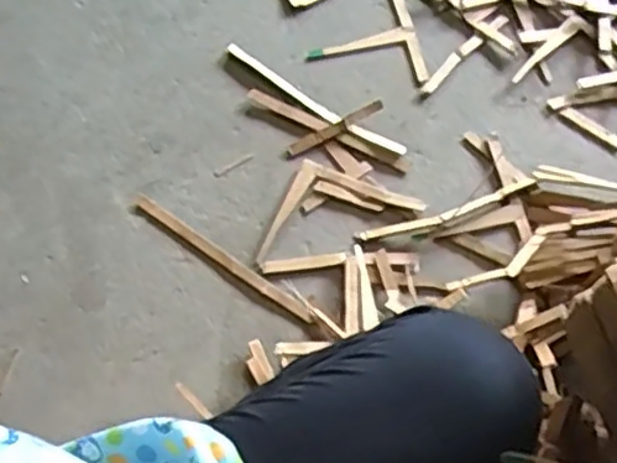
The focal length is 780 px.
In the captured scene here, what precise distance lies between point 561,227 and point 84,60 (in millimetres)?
611

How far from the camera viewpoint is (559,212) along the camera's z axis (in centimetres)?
91.1

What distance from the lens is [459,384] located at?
0.47m

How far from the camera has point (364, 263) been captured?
88.1 cm

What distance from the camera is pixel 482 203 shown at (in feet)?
2.94

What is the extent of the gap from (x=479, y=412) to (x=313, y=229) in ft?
1.51

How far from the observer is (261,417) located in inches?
18.41

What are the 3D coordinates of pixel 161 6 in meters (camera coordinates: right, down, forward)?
(-0.185, -0.282, 0.983)

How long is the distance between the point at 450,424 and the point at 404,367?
0.140ft

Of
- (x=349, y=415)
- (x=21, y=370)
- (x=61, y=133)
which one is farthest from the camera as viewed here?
(x=61, y=133)

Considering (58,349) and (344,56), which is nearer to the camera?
(58,349)

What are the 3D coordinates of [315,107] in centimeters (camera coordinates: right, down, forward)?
(0.9, -15.2, 95.2)

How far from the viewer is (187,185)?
919 mm

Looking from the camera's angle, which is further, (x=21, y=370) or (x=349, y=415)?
(x=21, y=370)

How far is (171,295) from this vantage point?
0.88 meters

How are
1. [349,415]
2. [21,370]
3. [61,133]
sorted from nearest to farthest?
1. [349,415]
2. [21,370]
3. [61,133]

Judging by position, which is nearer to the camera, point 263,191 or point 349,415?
point 349,415

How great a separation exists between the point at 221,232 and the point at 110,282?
0.451 feet

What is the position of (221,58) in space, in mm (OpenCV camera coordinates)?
(-107, -213, 968)

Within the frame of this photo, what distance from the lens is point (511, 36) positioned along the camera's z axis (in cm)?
98.1

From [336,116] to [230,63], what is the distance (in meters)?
0.15

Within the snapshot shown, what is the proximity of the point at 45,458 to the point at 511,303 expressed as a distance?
59.7 centimetres

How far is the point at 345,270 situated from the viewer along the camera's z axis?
0.88 metres
